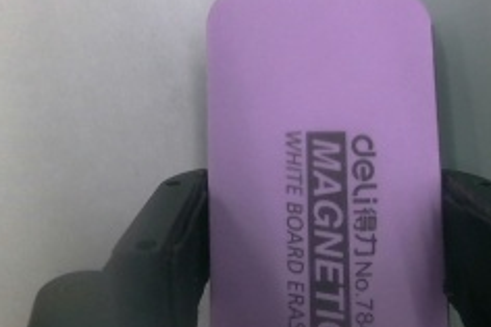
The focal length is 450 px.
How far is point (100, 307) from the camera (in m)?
0.060
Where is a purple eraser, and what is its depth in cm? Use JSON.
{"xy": [329, 317], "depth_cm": 8.0}
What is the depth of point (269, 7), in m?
0.084
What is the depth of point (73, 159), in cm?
11.9
